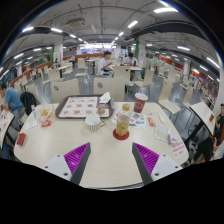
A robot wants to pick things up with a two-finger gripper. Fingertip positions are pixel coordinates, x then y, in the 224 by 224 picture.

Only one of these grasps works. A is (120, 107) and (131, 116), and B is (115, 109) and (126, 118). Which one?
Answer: A

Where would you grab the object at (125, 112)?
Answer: [[119, 108], [132, 115]]

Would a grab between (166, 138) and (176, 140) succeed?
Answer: Yes

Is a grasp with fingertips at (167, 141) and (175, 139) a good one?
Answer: Yes

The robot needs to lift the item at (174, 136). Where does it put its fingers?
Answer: [[167, 142], [176, 144]]

